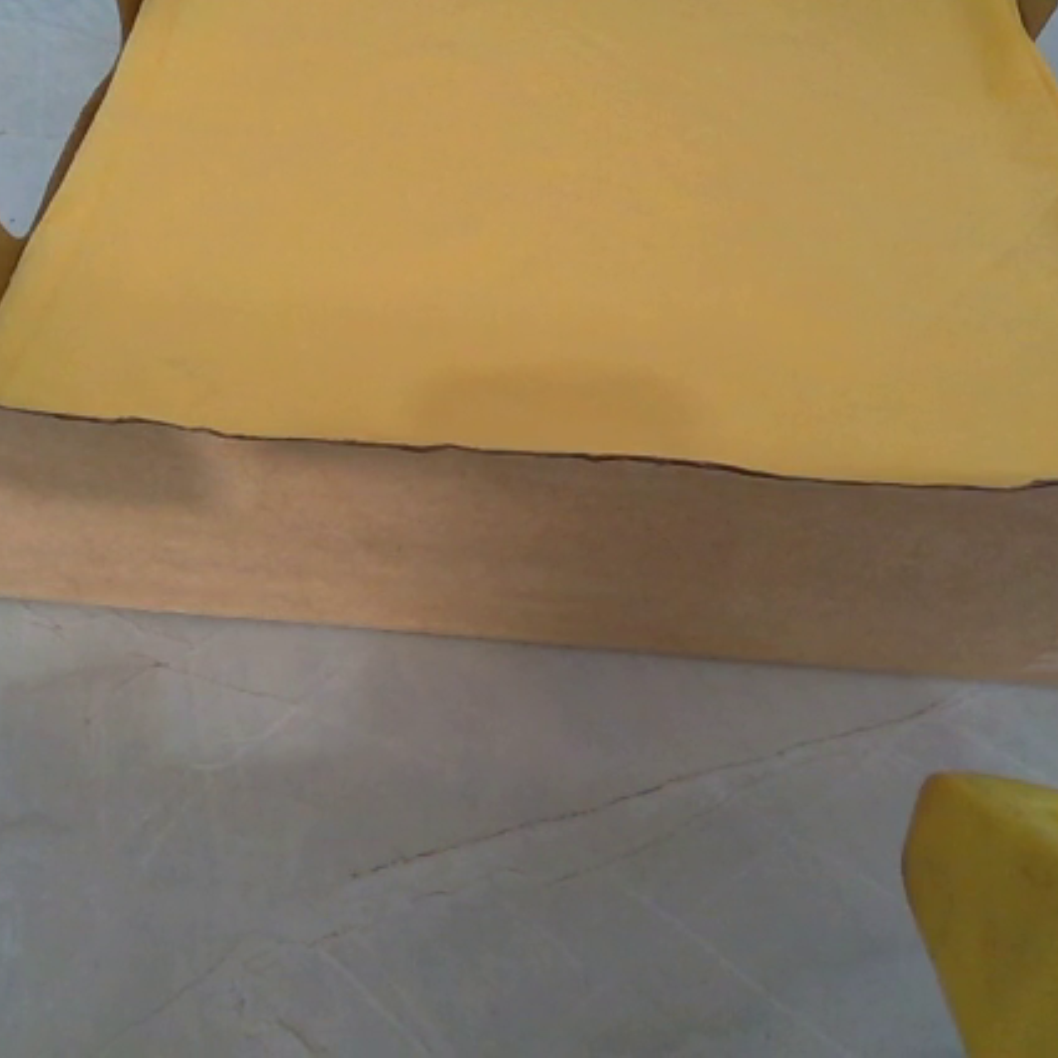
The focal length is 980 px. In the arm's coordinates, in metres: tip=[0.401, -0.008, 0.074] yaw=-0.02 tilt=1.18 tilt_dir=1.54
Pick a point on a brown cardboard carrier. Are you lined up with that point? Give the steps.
Brown cardboard carrier: at (1056, 583)
Spot straight below the gripper: (395, 984)
Error right in the image ≈ 0.093 m
Error up in the image ≈ 0.043 m
Image right, in the arm's axes = (cos(yaw), sin(yaw)) = (cos(-0.02), sin(-0.02)) = (1.000, -0.020)
Image up, in the arm's axes = (-sin(yaw), cos(yaw)) = (0.020, 1.000)
Move = error right × image right + error up × image up = 0.093 × (1.000, -0.020) + 0.043 × (0.020, 1.000) = (0.094, 0.041) m
Goal = tip + move = (0.401, -0.008) + (0.094, 0.041) = (0.495, 0.033) m
Length of the move = √(0.094² + 0.041²) = 0.103 m
Lined up (within 0.02 m)? 0.103 ≥ 0.02, so no
